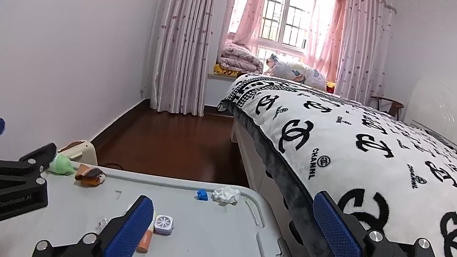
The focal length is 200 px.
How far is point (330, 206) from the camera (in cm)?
9.1
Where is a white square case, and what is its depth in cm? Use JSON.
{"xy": [164, 224], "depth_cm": 30.8}
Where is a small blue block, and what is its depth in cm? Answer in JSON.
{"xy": [201, 195], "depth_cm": 40.1}
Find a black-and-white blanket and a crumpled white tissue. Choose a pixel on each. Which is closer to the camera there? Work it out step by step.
Black-and-white blanket: at (377, 149), depth ≈ 31.0 cm
Crumpled white tissue: at (227, 195), depth ≈ 40.5 cm
Compare the depths: 31.0 < 40.5
Closer: black-and-white blanket
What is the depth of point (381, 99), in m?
2.322
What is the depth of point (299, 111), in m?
0.531
